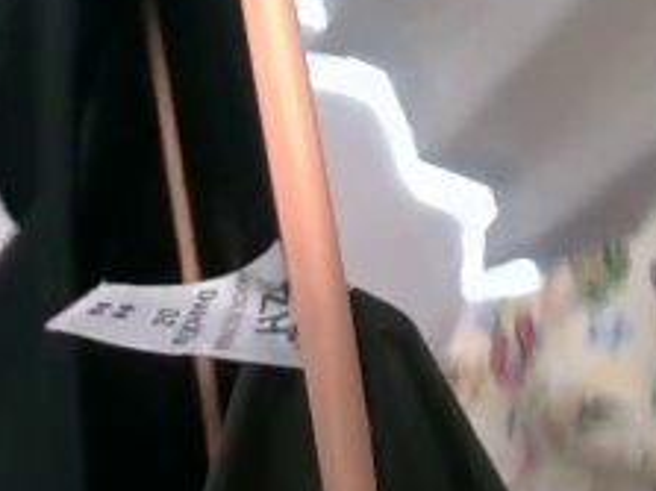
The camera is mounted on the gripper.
Prompt: What's the camera depth reading for the point at column 589, row 7, in centimeters?
Response: 121

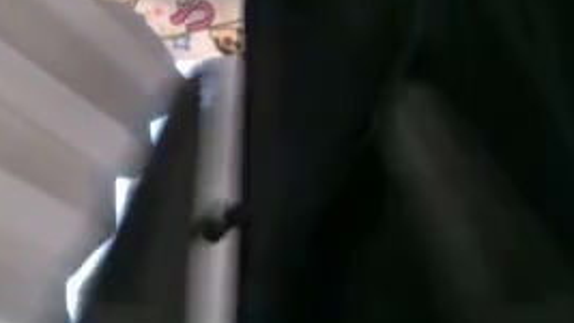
Prompt: What's the camera depth reading for the point at column 121, row 162, in centimeters?
Response: 155

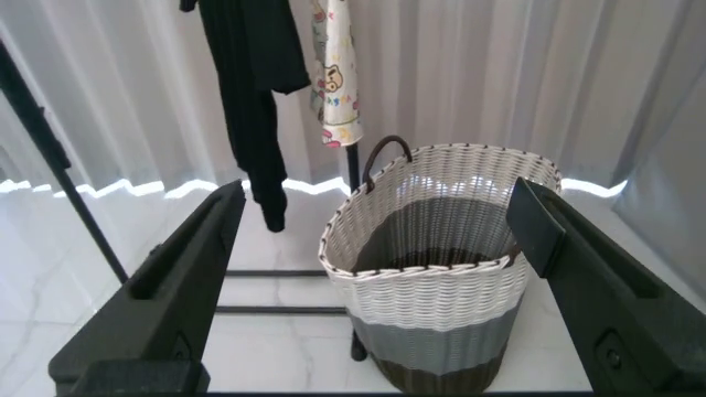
Prompt: What's the camera depth reading for the point at column 234, row 336, in centimeters?
Response: 99

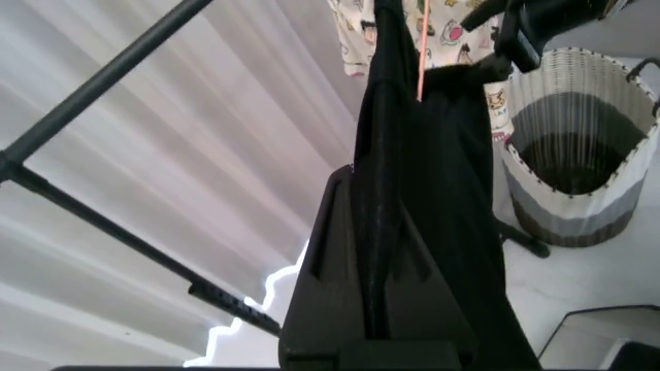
Prompt: What's the camera depth reading for the point at column 159, row 294, in centimeters?
Response: 135

